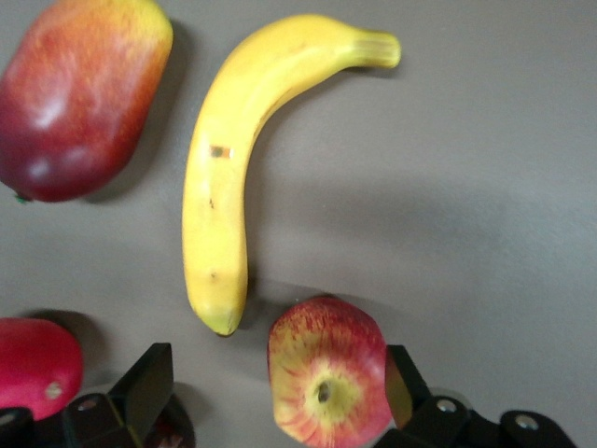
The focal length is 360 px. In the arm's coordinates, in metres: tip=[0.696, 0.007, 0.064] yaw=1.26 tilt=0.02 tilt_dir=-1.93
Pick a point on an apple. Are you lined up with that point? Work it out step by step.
Apple: pixel (326, 345)
Going straight down, the gripper lands at: (281, 351)
Gap right in the image ≈ 0.023 m
Gap up in the image ≈ 0.004 m
Image right, in the arm's axes = (cos(yaw), sin(yaw)) = (cos(1.26), sin(1.26)) = (0.306, 0.952)
Image up, in the arm's axes = (-sin(yaw), cos(yaw)) = (-0.952, 0.306)
Move = gap right × image right + gap up × image up = 0.023 × (0.306, 0.952) + 0.004 × (-0.952, 0.306) = (0.003, 0.023) m
Target = tip + move = (0.696, 0.007) + (0.003, 0.023) = (0.699, 0.030) m
Length of the move = √(0.003² + 0.023²) = 0.023 m
Lined up (within 0.02 m)? 0.023 ≥ 0.02, so no
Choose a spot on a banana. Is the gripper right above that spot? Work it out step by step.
Banana: pixel (297, 50)
Going straight down, the gripper lands at: (281, 351)
Gap right in the image ≈ 0.011 m
Gap up in the image ≈ 0.149 m
Image right, in the arm's axes = (cos(yaw), sin(yaw)) = (cos(1.26), sin(1.26)) = (0.306, 0.952)
Image up, in the arm's axes = (-sin(yaw), cos(yaw)) = (-0.952, 0.306)
Move = gap right × image right + gap up × image up = 0.011 × (0.306, 0.952) + 0.149 × (-0.952, 0.306) = (-0.138, 0.056) m
Target = tip + move = (0.696, 0.007) + (-0.138, 0.056) = (0.558, 0.063) m
Length of the move = √((-0.138)² + 0.056²) = 0.149 m
Lined up (within 0.02 m)? 0.149 ≥ 0.02, so no
